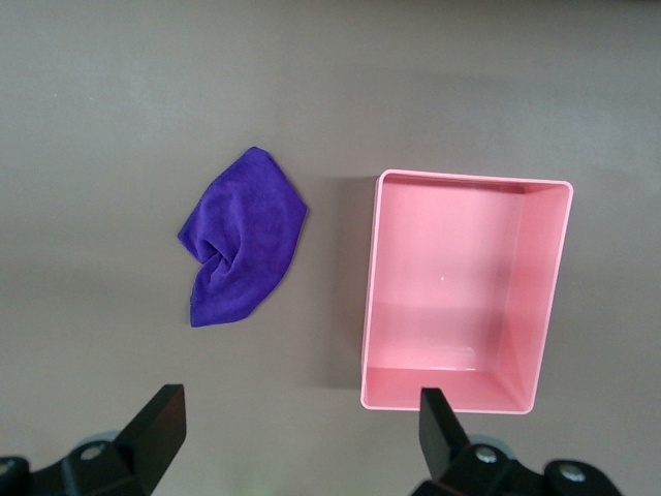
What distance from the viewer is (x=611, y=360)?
0.644 m

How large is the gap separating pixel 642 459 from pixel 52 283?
1009mm

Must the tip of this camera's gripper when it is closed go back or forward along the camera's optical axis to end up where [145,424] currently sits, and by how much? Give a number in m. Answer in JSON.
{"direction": "back", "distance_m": 0.043}

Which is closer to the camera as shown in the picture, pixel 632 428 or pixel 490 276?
pixel 490 276

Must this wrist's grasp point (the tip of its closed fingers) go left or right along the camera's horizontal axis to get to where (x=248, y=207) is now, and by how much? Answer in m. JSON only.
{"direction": "left", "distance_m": 0.109}

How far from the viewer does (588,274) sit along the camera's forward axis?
0.612 meters

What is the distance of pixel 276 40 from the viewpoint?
21.01 inches

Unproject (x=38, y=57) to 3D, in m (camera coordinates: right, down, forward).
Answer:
(-0.395, -0.258, 0.532)

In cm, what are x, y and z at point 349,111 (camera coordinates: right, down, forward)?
(2.3, -19.3, 55.5)

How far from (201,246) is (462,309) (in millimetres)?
403

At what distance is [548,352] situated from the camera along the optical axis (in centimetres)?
63.8

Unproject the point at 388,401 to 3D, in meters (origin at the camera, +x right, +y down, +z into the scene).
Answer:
(0.078, 0.212, 0.556)

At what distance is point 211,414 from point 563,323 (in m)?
0.584

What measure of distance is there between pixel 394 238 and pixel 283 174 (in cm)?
18.5

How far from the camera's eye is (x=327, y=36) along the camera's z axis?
534mm

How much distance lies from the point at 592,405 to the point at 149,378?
72.8 cm

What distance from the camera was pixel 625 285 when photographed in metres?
0.617

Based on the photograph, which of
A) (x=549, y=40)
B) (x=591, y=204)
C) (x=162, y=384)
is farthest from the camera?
(x=162, y=384)

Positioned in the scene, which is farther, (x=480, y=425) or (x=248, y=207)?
(x=480, y=425)

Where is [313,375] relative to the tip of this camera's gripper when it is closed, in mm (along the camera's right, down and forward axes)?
(-21, 141, 474)

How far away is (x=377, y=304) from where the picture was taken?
2.010 feet

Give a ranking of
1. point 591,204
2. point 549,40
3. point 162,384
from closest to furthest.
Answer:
1. point 549,40
2. point 591,204
3. point 162,384

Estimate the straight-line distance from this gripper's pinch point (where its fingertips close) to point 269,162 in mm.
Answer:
442

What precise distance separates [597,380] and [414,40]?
0.605 m

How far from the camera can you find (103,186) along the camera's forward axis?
22.40 inches

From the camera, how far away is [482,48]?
54.1 cm
